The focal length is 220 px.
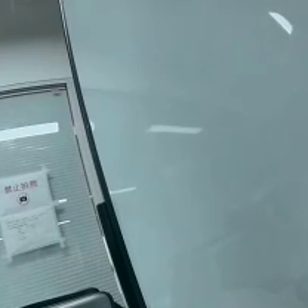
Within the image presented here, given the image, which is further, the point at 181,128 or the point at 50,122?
the point at 50,122

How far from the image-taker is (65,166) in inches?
53.76

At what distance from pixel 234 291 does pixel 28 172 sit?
140.0cm

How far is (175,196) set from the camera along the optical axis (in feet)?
0.552

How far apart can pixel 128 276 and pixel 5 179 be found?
1247 mm

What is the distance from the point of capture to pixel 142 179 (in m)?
0.212

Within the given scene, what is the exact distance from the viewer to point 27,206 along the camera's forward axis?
1.163 metres

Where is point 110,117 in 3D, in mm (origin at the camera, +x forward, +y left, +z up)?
(266, 50, 43)

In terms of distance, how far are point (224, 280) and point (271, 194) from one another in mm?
70

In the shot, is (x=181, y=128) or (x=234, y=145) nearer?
(x=234, y=145)

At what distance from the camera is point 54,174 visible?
131.7 cm

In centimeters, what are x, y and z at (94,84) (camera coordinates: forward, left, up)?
(30.9, 8.0, 9.4)

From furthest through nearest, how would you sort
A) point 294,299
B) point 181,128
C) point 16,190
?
point 16,190
point 181,128
point 294,299

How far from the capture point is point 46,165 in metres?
1.329

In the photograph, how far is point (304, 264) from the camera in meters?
0.081

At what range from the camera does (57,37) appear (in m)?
1.830

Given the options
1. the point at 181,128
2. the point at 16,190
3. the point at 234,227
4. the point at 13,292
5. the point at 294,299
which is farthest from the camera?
the point at 16,190

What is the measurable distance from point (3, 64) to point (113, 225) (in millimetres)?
1850

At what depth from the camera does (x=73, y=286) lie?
1038mm

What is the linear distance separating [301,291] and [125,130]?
20.5 cm

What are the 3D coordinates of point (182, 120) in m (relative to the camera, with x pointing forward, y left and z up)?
(0.155, -0.019, 0.023)

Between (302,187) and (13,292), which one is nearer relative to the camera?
(302,187)

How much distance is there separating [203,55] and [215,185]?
0.078 m
